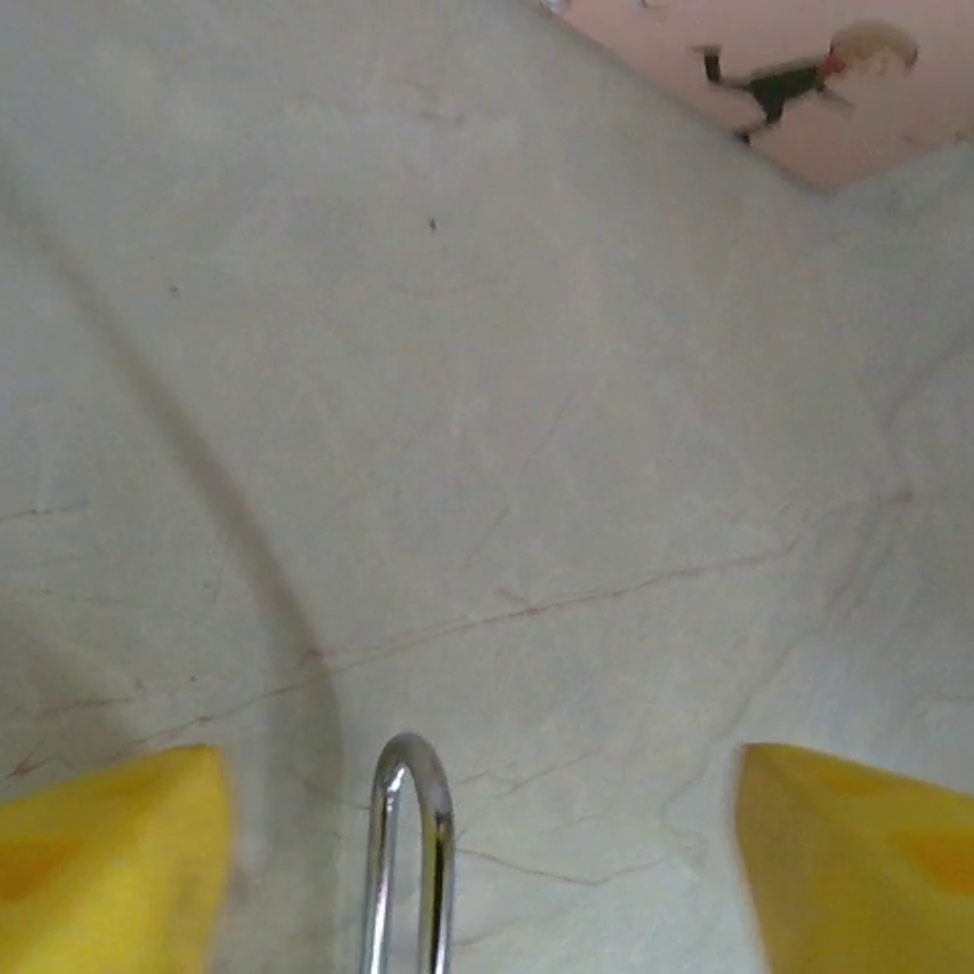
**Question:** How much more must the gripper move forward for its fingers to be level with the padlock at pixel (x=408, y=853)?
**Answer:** 1.8 cm.

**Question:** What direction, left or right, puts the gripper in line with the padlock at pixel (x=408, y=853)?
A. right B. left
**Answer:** B

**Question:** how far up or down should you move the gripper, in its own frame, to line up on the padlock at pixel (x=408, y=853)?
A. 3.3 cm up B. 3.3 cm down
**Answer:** B

